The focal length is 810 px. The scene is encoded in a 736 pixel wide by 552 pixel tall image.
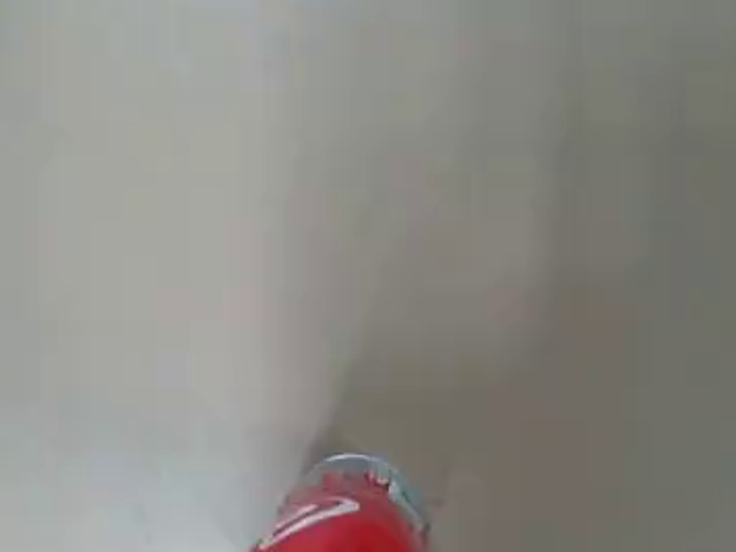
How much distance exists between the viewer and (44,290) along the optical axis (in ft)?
0.991

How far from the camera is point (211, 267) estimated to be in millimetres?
301

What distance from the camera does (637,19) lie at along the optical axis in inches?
11.94

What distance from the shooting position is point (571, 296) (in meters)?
0.296

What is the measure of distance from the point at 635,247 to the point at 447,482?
0.112m

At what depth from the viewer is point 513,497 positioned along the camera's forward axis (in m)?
0.290

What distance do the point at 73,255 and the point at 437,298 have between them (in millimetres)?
136

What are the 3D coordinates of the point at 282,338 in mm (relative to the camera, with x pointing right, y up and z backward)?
(-32, -23, -298)

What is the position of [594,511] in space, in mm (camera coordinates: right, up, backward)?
(85, -88, -289)

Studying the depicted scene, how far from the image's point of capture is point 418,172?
30.1 cm

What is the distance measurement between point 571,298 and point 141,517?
18.0cm

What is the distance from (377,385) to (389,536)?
4.31 inches

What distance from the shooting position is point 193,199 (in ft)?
0.994

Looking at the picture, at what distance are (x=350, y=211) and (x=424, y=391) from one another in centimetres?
7.2

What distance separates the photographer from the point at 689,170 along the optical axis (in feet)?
0.978

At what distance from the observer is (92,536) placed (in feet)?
0.966

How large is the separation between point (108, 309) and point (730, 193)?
235 millimetres

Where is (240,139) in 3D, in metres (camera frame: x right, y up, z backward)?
(-0.047, 0.050, -0.304)
